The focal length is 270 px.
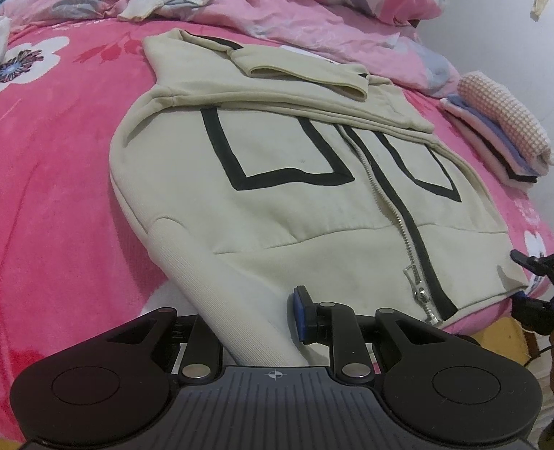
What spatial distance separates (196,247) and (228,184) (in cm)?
9.4

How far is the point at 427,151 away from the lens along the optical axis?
1.156 ft

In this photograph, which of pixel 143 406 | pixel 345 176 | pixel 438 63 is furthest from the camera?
pixel 438 63

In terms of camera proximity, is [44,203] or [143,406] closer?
[143,406]

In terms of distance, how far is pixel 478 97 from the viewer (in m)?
0.46

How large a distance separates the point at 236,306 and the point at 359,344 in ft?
0.14

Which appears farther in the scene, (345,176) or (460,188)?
(460,188)

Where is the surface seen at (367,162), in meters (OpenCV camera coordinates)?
(0.092, -0.064, 0.260)

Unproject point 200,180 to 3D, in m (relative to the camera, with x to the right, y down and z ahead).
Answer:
(-0.056, -0.033, 0.192)

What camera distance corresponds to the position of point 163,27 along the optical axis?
38.9 cm

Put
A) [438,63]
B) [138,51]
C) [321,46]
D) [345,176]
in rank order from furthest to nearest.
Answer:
[438,63], [321,46], [138,51], [345,176]

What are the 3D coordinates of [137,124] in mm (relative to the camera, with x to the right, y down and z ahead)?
(-118, -86, 198)

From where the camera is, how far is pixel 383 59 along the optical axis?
53.3cm

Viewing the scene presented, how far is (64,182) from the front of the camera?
6.04 inches

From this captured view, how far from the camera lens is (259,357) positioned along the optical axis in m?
0.08

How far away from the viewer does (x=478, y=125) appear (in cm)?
48.7

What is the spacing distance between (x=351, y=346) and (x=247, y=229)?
0.11m

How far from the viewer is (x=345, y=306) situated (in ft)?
0.34

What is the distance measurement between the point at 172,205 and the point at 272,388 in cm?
14.2

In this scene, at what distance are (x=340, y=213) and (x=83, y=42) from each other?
0.51m

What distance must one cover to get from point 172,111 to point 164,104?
11mm

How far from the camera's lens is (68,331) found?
10.9 cm

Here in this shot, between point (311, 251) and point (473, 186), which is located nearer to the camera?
point (311, 251)
